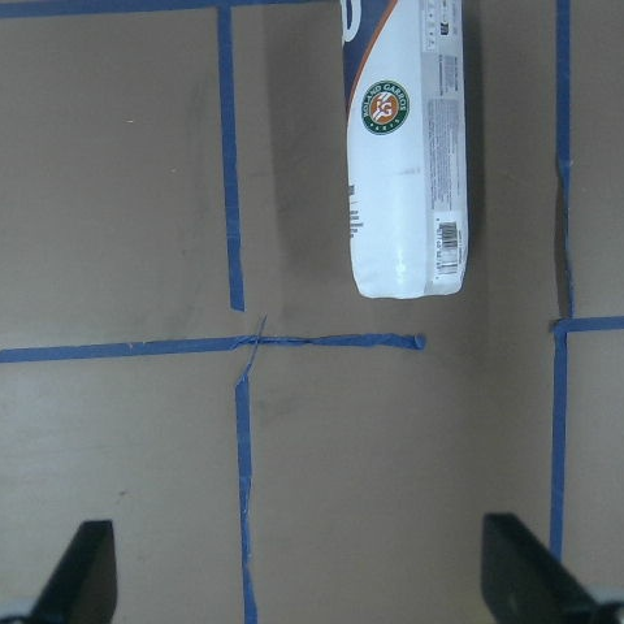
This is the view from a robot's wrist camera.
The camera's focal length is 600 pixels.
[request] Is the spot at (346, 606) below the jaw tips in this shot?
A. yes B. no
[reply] A.
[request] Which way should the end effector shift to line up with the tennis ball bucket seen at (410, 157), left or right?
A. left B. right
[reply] B.
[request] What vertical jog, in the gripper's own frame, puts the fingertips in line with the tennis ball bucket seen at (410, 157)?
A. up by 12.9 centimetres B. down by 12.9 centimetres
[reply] A.
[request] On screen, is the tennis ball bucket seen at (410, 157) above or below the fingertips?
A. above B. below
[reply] A.
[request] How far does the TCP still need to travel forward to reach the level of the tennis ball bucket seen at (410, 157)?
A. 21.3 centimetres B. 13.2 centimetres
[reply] A.
